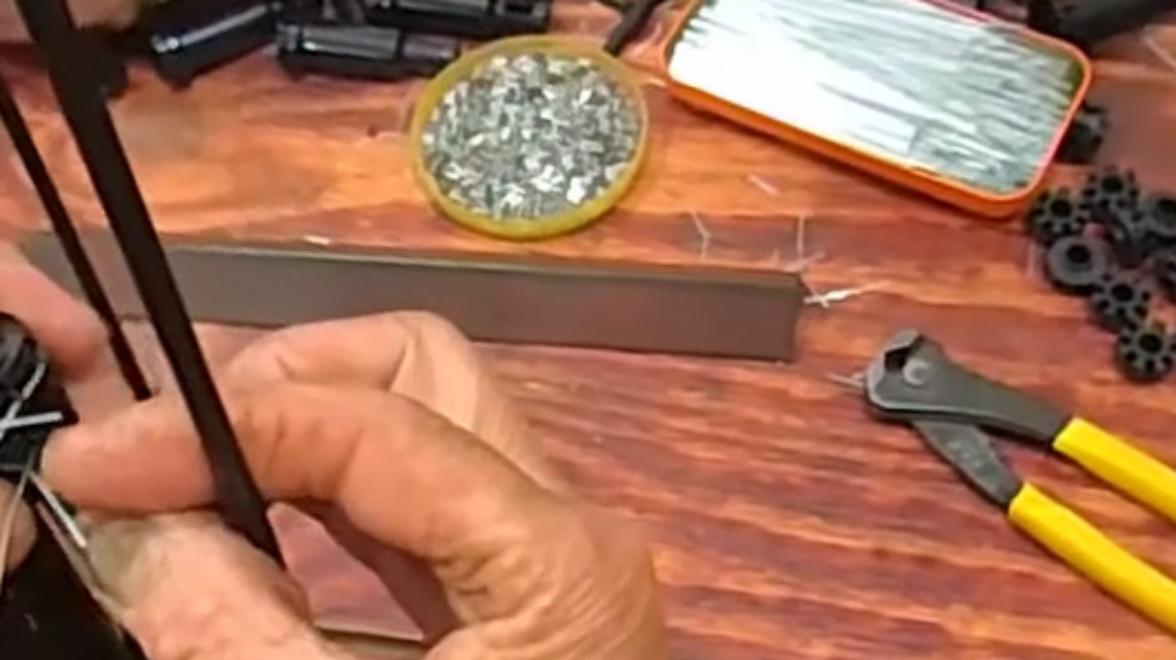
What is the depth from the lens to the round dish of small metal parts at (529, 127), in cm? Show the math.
Edge pixels: (410, 138), (647, 138)
Real size across the line of sight ≈ 8.7 cm
Size in pixels = 647 - 410 = 237 px
Focal length ≈ 1430 px
Depth = focal length × real size / size in pixels = 1430 × 8.7 / 237 = 52.5 cm
